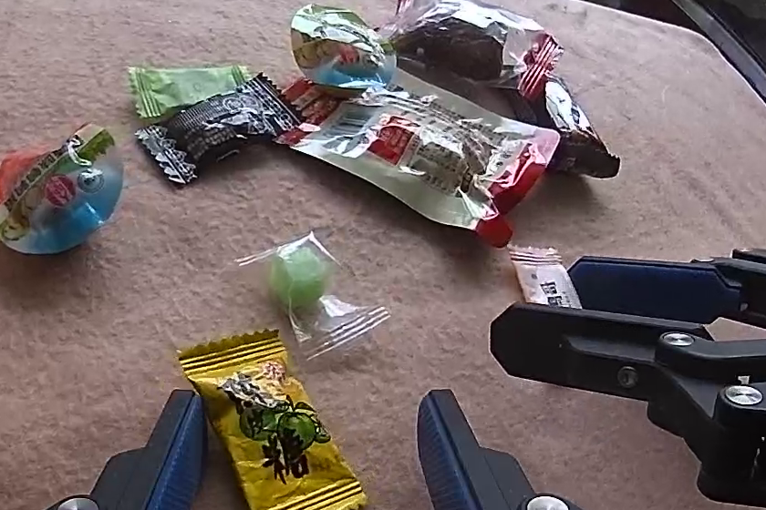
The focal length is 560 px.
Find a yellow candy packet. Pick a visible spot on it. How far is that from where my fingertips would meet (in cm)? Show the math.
Where the fingertips would meet: pixel (311, 405), depth ≈ 13.1 cm
Yellow candy packet: pixel (295, 478), depth ≈ 11.6 cm
Ahead = object depth - fingertip depth = 11.6 - 13.1 = -1.5 cm
Right of the fingertips ≈ -0.4 cm
Down from the fingertips ≈ 1.3 cm
Straight-line distance = sqrt(ahead^2 + right^2 + down^2) = sqrt((-1.5)^2 + (-0.4)^2 + 1.3^2) = 2.0 cm
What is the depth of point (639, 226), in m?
0.214
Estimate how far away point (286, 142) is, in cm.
18.7
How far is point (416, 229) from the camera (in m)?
0.180
